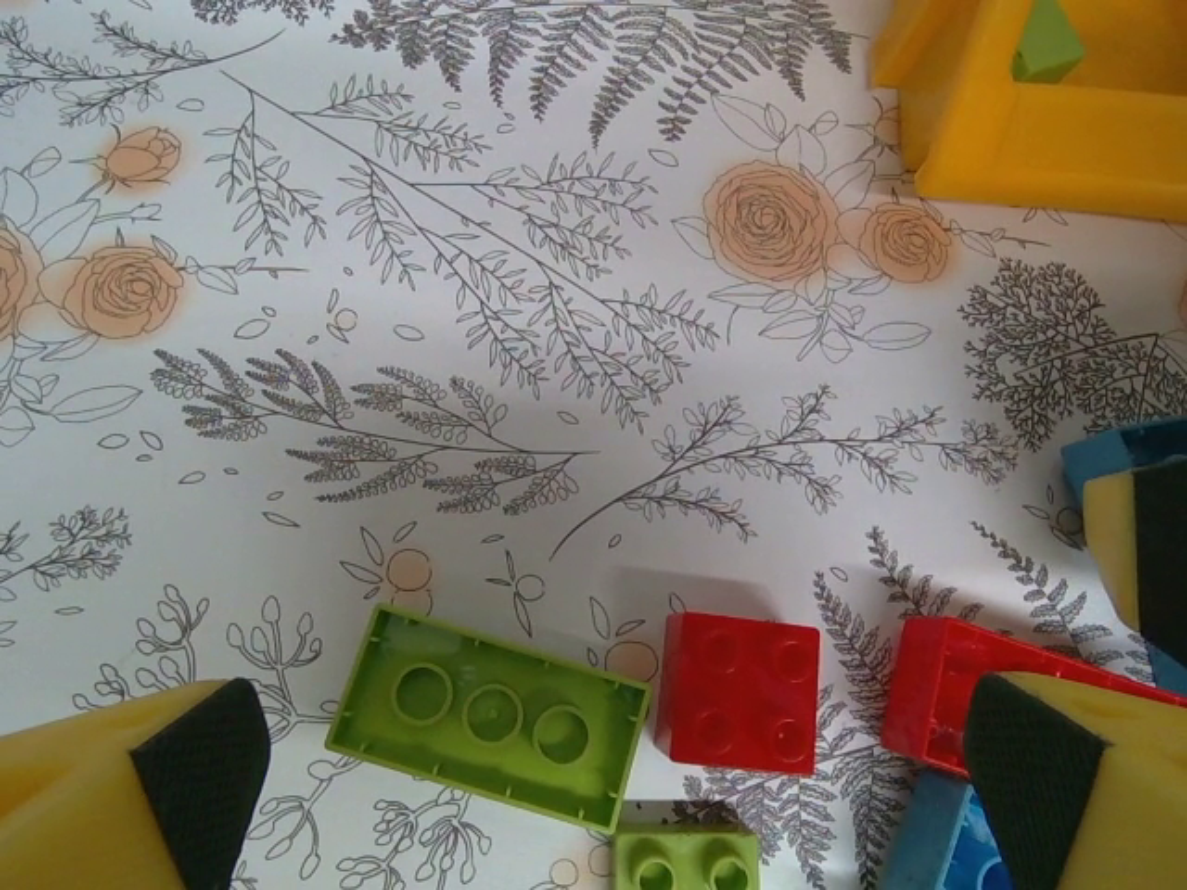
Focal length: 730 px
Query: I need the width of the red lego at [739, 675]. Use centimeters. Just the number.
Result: 3.4
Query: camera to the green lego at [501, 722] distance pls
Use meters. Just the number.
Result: 0.158
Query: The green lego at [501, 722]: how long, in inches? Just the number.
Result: 2.5
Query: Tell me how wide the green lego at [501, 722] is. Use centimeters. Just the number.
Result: 3.1
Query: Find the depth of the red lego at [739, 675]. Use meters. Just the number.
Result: 0.155
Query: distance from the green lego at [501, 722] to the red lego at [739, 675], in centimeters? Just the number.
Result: 5.3
